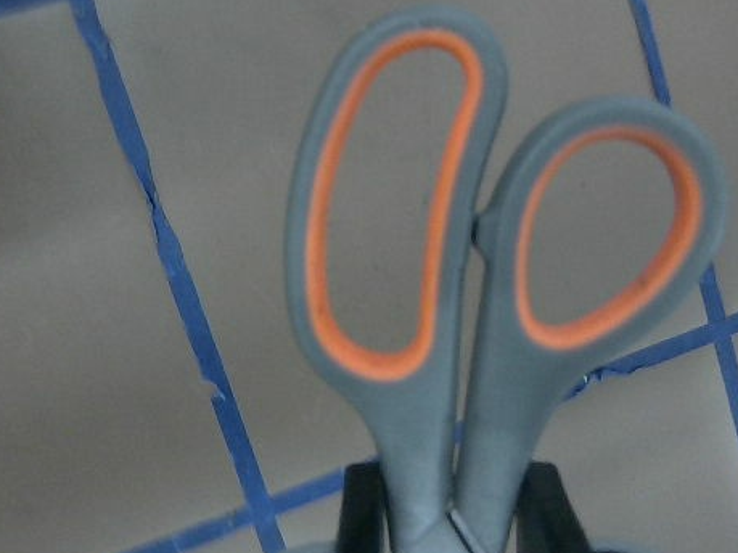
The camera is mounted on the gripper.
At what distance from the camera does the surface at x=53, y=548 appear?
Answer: 335 mm.
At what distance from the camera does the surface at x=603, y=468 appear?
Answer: 371 mm.
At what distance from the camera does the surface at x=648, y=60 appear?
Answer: 350 mm.
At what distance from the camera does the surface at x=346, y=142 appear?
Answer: 332 mm.
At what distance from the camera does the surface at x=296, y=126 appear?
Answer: 328 mm.
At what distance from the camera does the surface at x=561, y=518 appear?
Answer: 133 mm.
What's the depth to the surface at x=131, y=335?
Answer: 328 mm.
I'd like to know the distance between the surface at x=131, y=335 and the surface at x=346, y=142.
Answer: 126 mm.
